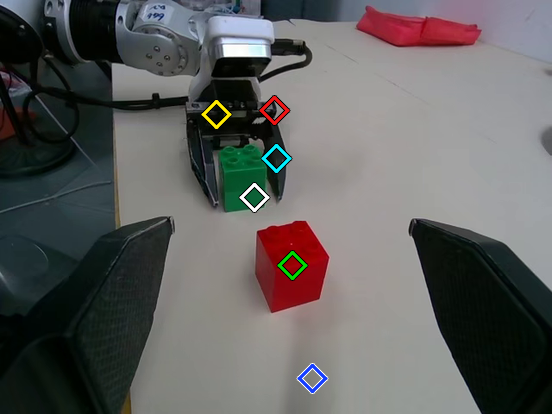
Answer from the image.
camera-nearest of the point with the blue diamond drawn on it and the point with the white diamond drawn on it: the point with the blue diamond drawn on it
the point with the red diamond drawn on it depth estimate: 289 mm
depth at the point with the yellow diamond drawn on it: 275 mm
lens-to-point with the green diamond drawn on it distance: 175 mm
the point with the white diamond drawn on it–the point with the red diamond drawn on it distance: 82 mm
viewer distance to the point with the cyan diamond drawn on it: 279 mm
